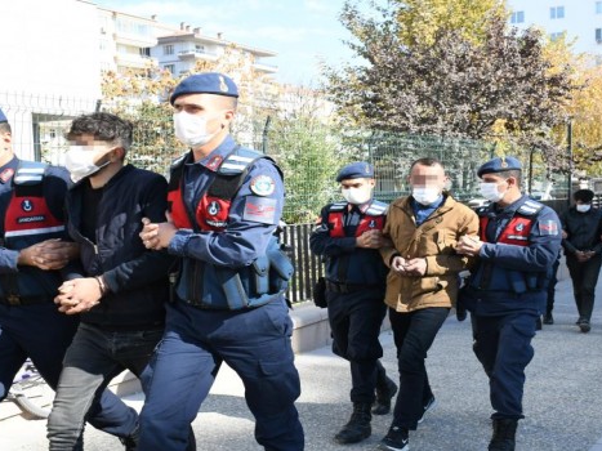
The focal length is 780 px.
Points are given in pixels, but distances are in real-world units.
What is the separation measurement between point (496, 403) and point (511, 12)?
66.5 ft

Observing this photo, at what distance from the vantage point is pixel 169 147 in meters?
7.77

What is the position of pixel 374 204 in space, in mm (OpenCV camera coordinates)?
(539, -156, 5679)

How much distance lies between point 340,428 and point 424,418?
653 millimetres

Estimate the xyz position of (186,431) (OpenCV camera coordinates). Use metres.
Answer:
(-0.48, 0.87, 3.32)

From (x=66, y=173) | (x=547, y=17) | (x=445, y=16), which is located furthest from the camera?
(x=547, y=17)

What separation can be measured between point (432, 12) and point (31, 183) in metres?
18.4

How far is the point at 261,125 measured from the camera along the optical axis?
28.3 ft

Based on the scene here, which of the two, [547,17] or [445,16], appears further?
[547,17]

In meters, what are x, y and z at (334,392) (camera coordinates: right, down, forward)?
(0.28, 1.39, 6.47)

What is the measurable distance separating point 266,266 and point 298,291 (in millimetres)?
5268

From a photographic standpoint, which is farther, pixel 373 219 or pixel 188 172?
pixel 373 219

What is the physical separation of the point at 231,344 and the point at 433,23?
18.6 metres

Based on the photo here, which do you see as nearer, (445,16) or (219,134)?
(219,134)

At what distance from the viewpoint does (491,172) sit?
5.03 m

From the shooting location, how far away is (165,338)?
347 cm

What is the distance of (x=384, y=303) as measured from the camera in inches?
211

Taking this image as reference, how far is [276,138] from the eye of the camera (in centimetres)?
934

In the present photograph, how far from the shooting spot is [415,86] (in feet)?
59.7

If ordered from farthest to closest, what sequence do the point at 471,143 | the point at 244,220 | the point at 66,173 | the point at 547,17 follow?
the point at 547,17 → the point at 471,143 → the point at 66,173 → the point at 244,220

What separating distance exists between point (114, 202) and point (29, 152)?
3.59m

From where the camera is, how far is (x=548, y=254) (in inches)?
190

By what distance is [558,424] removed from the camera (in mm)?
5484
